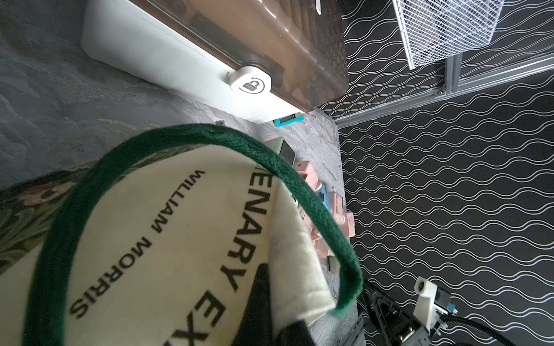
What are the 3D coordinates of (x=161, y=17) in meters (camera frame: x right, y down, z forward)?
(-0.101, -0.126, 0.171)

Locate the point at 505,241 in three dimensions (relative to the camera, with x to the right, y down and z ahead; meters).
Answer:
(0.684, 0.190, 0.616)

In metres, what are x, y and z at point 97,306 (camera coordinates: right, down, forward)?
(-0.074, 0.051, 0.085)

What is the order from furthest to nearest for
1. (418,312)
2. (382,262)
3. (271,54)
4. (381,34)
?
(382,262), (381,34), (418,312), (271,54)

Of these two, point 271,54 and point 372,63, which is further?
point 372,63

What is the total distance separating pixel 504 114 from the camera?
2.097ft

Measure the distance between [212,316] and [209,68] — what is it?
245 mm

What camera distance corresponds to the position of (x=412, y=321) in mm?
382

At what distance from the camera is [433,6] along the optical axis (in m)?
0.27

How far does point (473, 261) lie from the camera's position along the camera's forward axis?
65.7cm

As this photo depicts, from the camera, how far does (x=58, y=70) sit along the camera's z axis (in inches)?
8.39

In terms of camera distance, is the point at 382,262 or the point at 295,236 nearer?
the point at 295,236

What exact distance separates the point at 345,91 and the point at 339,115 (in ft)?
2.05

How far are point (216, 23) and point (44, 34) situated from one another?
0.19 meters

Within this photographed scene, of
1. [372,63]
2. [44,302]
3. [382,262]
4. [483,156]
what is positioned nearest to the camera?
[44,302]

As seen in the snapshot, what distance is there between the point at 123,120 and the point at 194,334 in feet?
0.88

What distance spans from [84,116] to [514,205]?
1014mm

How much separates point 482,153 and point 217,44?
868 mm

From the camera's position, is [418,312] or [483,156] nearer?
[418,312]

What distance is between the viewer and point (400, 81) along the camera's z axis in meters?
0.68

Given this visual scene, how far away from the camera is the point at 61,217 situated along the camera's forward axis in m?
0.09

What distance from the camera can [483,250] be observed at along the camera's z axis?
0.64 m

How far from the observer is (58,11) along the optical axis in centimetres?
21.6
